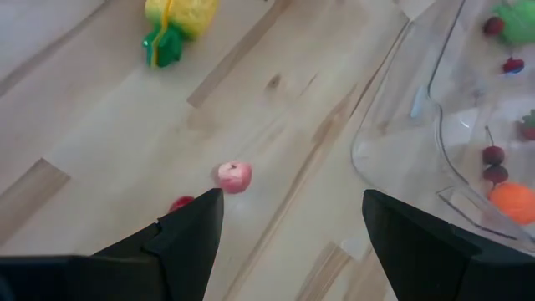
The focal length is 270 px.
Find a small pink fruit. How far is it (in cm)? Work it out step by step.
Position in the image: (236, 175)
Edges: (232, 160), (232, 193)
Span in the image = 193 - 160 = 33 px
True span ~ 2.6 cm
Distance from the camera = focal length * true span / span in the image = 270 * 2.6 / 33 = 21.3 cm
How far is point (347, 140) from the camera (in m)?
0.276
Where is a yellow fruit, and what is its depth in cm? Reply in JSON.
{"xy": [180, 17], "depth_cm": 19.2}
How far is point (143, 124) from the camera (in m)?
0.207
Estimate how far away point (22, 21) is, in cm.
18.7
